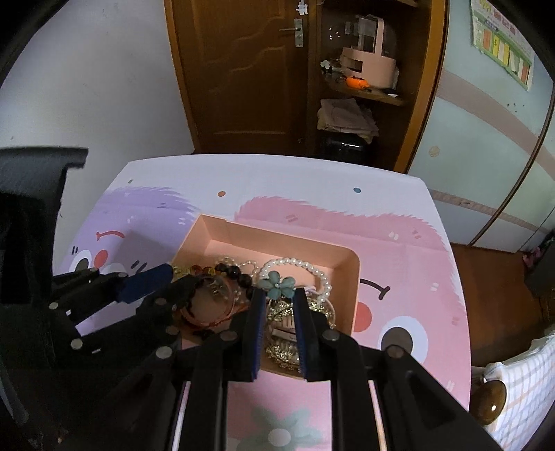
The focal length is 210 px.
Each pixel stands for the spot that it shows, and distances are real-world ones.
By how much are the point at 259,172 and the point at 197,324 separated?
0.834 ft

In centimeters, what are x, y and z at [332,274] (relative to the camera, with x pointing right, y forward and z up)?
(6.1, 23.0, -4.0)

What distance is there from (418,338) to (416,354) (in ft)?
0.064

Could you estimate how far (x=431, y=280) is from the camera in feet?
0.727

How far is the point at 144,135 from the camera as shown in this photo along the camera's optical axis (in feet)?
3.031

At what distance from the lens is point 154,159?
39.4 centimetres

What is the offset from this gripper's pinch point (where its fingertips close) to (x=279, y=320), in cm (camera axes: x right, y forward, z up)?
(0.0, 5.0, -3.6)

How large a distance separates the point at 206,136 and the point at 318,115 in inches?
33.73

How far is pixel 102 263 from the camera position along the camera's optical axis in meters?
0.241

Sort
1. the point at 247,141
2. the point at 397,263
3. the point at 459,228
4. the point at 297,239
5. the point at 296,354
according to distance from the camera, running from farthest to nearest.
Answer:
1. the point at 247,141
2. the point at 459,228
3. the point at 397,263
4. the point at 297,239
5. the point at 296,354

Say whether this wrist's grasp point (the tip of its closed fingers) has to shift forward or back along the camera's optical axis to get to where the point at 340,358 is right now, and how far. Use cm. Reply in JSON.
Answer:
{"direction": "back", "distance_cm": 6.5}

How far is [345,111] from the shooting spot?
926 millimetres

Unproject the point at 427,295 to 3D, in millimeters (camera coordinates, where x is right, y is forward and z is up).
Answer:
(187, 210, -70)

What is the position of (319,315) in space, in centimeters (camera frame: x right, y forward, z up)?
(2.1, 9.9, -3.8)

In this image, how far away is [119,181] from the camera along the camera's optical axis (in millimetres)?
358

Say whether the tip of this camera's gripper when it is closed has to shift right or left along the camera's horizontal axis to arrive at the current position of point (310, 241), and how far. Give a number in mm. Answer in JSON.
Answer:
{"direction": "right", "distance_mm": 31}

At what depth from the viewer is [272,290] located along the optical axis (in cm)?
11.7

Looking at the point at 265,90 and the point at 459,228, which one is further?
the point at 265,90

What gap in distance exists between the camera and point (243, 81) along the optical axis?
1050 mm

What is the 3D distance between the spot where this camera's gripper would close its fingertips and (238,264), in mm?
119

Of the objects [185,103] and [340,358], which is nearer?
[340,358]

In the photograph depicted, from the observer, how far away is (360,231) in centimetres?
26.9

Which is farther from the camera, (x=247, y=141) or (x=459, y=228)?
(x=247, y=141)

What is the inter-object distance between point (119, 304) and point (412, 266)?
38.3 cm

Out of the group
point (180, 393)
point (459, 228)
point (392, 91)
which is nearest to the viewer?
point (180, 393)

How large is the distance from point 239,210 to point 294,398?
24.3 centimetres

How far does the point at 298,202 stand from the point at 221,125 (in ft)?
4.452
